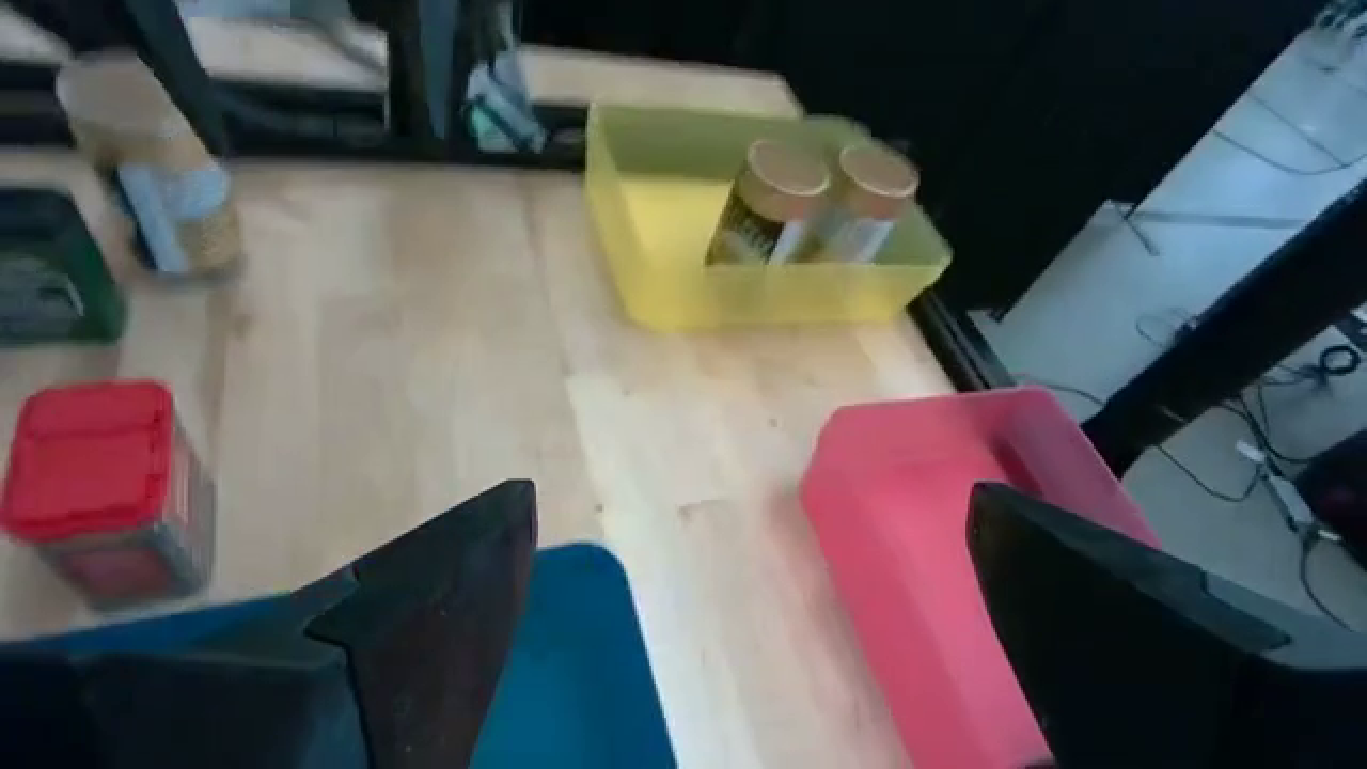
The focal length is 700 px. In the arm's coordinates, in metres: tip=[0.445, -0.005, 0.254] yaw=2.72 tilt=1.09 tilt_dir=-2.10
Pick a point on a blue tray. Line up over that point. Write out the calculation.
Blue tray: pixel (577, 716)
Going straight down, the gripper lands: below the image
Offset right in the image ≈ -0.010 m
Offset up in the image ≈ 0.042 m
Image right, in the arm's axes = (cos(yaw), sin(yaw)) = (cos(2.72), sin(2.72)) = (-0.912, 0.409)
Image up, in the arm's axes = (-sin(yaw), cos(yaw)) = (-0.409, -0.912)
Move = offset right × image right + offset up × image up = -0.010 × (-0.912, 0.409) + 0.042 × (-0.409, -0.912) = (-0.008, -0.042) m
Goal = tip + move = (0.445, -0.005) + (-0.008, -0.042) = (0.437, -0.047) m
Length of the move = √((-0.008)² + (-0.042)²) = 0.043 m
Lined up before moving (within 0.02 m)? 0.043 ≥ 0.02, so no
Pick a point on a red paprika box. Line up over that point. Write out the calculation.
Red paprika box: pixel (107, 500)
Going straight down, the gripper lands: below the image
Offset right in the image ≈ -0.193 m
Offset up in the image ≈ 0.077 m
Image right, in the arm's axes = (cos(yaw), sin(yaw)) = (cos(2.72), sin(2.72)) = (-0.912, 0.409)
Image up, in the arm's axes = (-sin(yaw), cos(yaw)) = (-0.409, -0.912)
Move = offset right × image right + offset up × image up = -0.193 × (-0.912, 0.409) + 0.077 × (-0.409, -0.912) = (0.145, -0.149) m
Goal = tip + move = (0.445, -0.005) + (0.145, -0.149) = (0.590, -0.154) m
Length of the move = √(0.145² + (-0.149)²) = 0.208 m
Lined up before moving (within 0.02 m)? 0.208 ≥ 0.02, so no
